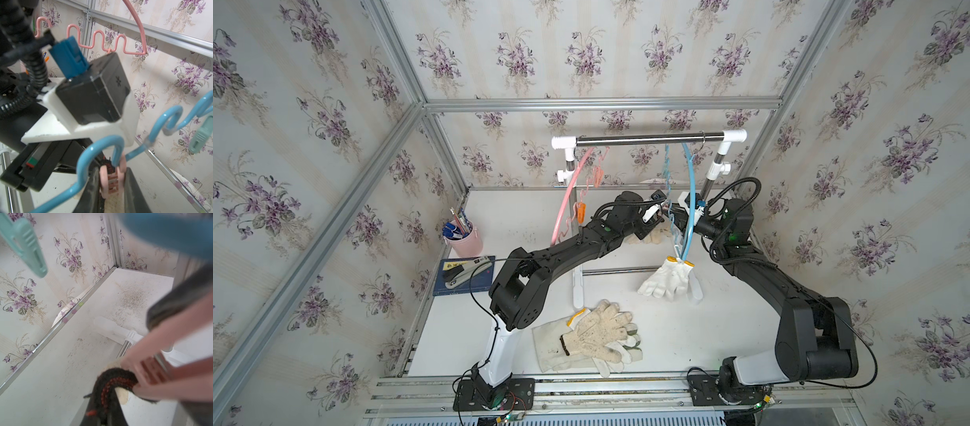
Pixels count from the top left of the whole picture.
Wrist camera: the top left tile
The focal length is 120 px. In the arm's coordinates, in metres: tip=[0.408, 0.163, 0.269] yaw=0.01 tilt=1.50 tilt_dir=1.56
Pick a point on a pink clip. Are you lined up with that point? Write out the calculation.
Pink clip: pixel (111, 178)
Spot straight below the gripper: (111, 174)
Error right in the image ≈ -0.002 m
Error up in the image ≈ -0.009 m
Image right, in the arm's axes = (cos(yaw), sin(yaw)) = (cos(0.01), sin(0.01)) = (1.000, 0.010)
Image up, in the arm's axes = (-sin(yaw), cos(yaw)) = (-0.010, 1.000)
Move = error right * image right + error up * image up = -0.002 * (1.000, 0.010) + (-0.009) * (-0.010, 1.000) = (-0.002, -0.009) m
Goal = tip + move = (0.408, 0.163) + (-0.002, -0.009) = (0.406, 0.154) m
Length of the move = sqrt((-0.002)^2 + (-0.009)^2) = 0.009 m
Lined up (within 0.02 m)? 0.009 < 0.02, so yes
